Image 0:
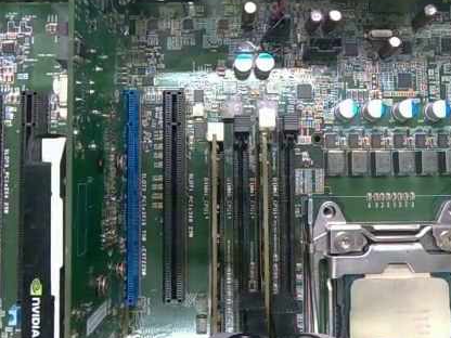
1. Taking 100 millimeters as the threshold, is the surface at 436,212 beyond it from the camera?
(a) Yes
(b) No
(a)
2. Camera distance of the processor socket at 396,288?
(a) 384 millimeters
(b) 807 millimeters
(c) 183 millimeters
(c)
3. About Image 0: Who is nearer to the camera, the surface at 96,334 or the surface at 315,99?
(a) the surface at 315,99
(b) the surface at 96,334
(b)
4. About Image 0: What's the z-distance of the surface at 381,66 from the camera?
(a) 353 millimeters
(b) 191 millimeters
(b)
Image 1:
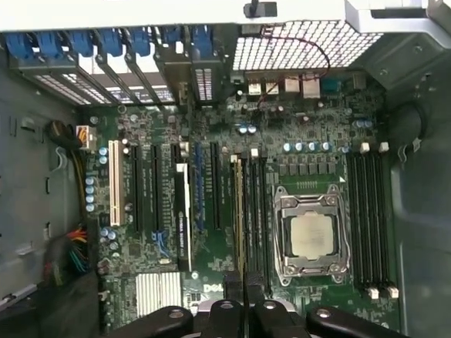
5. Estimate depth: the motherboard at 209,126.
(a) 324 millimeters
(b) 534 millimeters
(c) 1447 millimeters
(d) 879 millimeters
(a)
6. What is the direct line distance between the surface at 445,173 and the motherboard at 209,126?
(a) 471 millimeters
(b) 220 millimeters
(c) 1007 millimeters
(b)
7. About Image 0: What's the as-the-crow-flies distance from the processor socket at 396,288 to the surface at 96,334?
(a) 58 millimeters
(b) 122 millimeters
(b)
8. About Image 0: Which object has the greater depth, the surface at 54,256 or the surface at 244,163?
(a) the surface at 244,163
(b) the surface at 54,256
(a)
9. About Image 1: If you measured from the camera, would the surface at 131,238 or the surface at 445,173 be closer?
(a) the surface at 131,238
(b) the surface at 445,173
(b)
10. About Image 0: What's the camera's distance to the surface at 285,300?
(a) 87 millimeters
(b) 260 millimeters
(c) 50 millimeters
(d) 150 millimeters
(d)
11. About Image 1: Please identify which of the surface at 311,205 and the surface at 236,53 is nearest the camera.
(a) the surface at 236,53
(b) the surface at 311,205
(a)
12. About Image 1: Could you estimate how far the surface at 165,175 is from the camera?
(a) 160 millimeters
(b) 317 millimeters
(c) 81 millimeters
(b)
